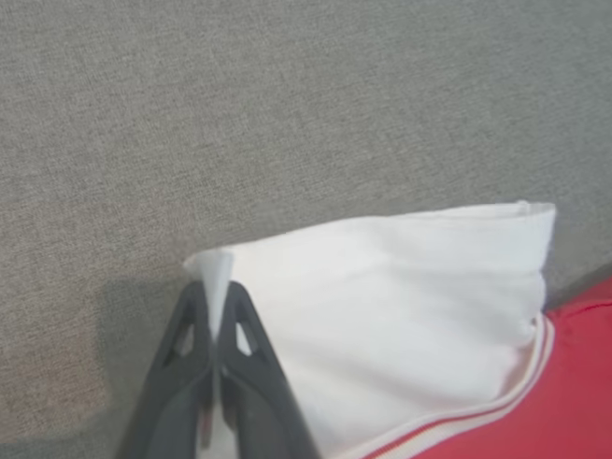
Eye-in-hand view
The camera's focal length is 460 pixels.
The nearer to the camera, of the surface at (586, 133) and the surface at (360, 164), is the surface at (360, 164).
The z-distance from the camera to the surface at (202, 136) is 203 mm.
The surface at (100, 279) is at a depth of 172 mm.
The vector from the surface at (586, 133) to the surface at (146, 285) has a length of 246 mm.
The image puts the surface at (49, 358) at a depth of 159 mm.
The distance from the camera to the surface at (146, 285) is 177 mm.
